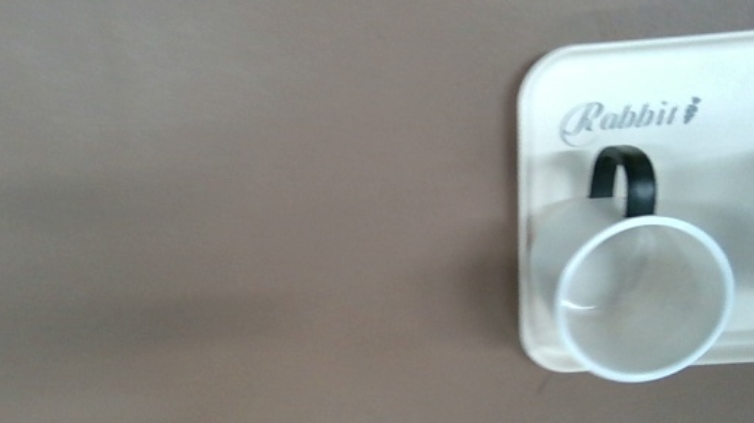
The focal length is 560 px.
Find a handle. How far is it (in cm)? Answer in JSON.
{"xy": [641, 178], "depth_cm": 29.3}
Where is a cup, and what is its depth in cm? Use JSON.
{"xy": [634, 284], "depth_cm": 38.1}
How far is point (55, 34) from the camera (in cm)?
35.9
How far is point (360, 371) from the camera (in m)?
0.415
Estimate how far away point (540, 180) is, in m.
0.367
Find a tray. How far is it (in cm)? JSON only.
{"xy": [725, 110], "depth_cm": 35.1}
